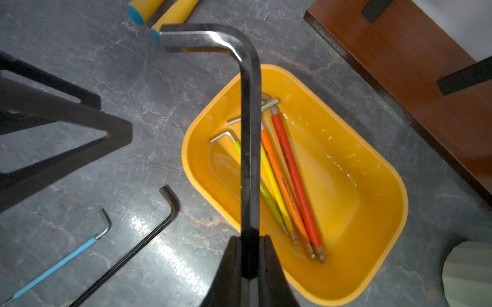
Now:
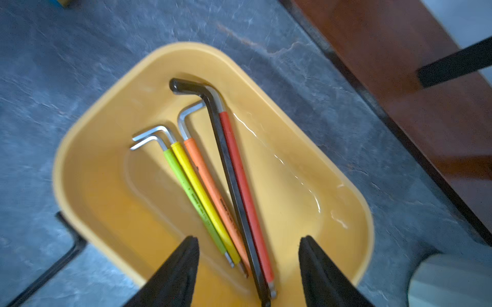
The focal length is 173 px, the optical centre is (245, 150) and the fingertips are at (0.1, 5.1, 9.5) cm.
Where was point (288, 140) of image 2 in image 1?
[332, 133]
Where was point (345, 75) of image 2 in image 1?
[373, 87]
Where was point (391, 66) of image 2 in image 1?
[413, 78]
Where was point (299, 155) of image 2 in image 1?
[340, 144]
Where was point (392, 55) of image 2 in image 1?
[414, 69]
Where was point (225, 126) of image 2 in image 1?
[277, 124]
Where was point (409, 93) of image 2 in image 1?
[432, 100]
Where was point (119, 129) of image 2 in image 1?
[207, 128]
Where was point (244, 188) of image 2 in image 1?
[296, 171]
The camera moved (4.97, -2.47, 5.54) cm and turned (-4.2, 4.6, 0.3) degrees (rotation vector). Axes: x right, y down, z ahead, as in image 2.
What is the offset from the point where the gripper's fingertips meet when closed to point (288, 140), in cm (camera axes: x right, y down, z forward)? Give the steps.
In image 1: (332, 133)
Lens distortion: small
With the camera's turn undone = (332, 133) rotated by (4.2, -4.6, -0.3) degrees = (316, 121)
Shift in x = 316 - 288 = 28 px
Pixels from centre = 316 - 245 = 71 px
Depth = (focal length * move right - pixels from centre * move ahead) / shift = (173 * 4.97 - 71 * 5.54) / 28 = (859.81 - 393.34) / 28 = 466.47 / 28 = 16.7 cm
Right of the camera = (x - centre x) * depth / focal length = (288 - 245) * 16.7 / 173 = 4.2 cm
Down from the camera = (y - centre y) * depth / focal length = (140 - 150) * 16.7 / 173 = -1.0 cm
From the fingertips = (right, down, depth) - fingertips = (4.2, -1.0, 16.7) - (0.1, 5.1, 9.5) = (4.1, -6.1, 7.2) cm
Is that point where the fingertips would close? no
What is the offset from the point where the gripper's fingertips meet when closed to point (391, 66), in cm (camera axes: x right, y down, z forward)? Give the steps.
In image 1: (413, 78)
Lens distortion: small
With the camera's turn undone = (413, 78) rotated by (4.2, -4.6, -0.3) degrees = (392, 68)
Shift in y = 68 - 66 = 2 px, too small to triangulate
Estimated depth ≈ 20.9 cm
Right of the camera ≈ 17.7 cm
Down from the camera ≈ -9.6 cm
From the fingertips = (right, down, depth) - fingertips = (17.7, -9.6, 20.9) - (0.1, 5.1, 9.5) = (17.6, -14.7, 11.4) cm
Is that point where the fingertips would close? no
